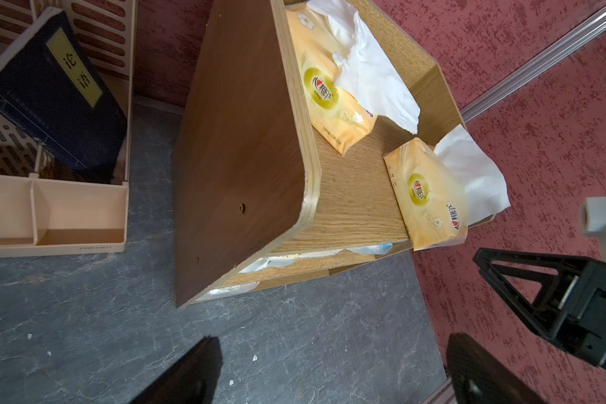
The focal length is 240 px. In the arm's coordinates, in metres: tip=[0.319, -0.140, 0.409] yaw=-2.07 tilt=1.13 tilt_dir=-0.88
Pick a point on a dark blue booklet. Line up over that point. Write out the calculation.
Dark blue booklet: at (59, 96)
Going straight down, the gripper lands at: (173, 355)
Gap right in the picture ≈ -0.216 m
Gap up in the picture ≈ 0.255 m
Picture right, in the arm's axes = (cos(yaw), sin(yaw)) = (cos(-2.07), sin(-2.07)) = (-0.479, -0.878)
Picture up, in the arm's axes = (-sin(yaw), cos(yaw)) = (0.878, -0.479)
Move = gap right × picture right + gap up × picture up = -0.216 × (-0.479, -0.878) + 0.255 × (0.878, -0.479) = (0.327, 0.068) m
Goal = tip + move = (0.319, -0.140) + (0.327, 0.068) = (0.646, -0.072) m
Length of the move = √(0.327² + 0.068²) = 0.334 m
Lined up before the move (within 0.02 m)? 0.334 ≥ 0.02, so no
